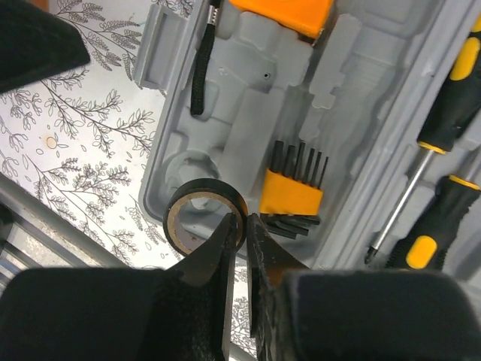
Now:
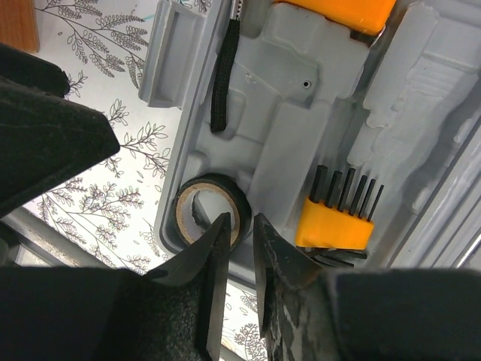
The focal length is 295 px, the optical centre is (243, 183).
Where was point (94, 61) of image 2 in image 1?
[95, 57]
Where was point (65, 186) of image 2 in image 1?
[61, 166]
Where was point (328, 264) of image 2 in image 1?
[287, 230]
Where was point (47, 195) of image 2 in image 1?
[44, 174]
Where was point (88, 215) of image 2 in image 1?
[80, 193]
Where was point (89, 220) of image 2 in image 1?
[81, 198]
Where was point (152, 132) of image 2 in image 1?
[141, 117]
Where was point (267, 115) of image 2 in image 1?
[235, 101]
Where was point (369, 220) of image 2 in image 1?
[319, 188]
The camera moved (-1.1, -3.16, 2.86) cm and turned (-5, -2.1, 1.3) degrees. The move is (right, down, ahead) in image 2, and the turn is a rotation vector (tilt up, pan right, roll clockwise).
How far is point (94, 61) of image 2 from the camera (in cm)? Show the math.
Same point in image 1: (95, 57)
Lens distortion: small
With the camera's turn undone = (95, 57) rotated by (5, 2.1, -1.3) degrees = (99, 31)
Parallax in y = 31 - 61 = -30 px
Pixels from centre = 31 - 183 = -152 px
Depth = (focal length * move down - pixels from centre * move ahead) / parallax = (295 * (-3.16) - (-152) * 2.86) / (-30) = (-932.2 - (-434.72)) / (-30) = -497.48 / (-30) = 16.6 cm
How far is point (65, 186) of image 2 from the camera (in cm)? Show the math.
Same point in image 1: (61, 166)
Lens distortion: small
With the camera's turn undone = (61, 166) rotated by (5, 2.1, -1.3) degrees = (74, 145)
Parallax in y = 145 - 186 = -41 px
Pixels from centre = 145 - 183 = -38 px
Depth = (focal length * move down - pixels from centre * move ahead) / parallax = (295 * (-3.16) - (-38) * 2.86) / (-41) = (-932.2 - (-108.68)) / (-41) = -823.52 / (-41) = 20.1 cm
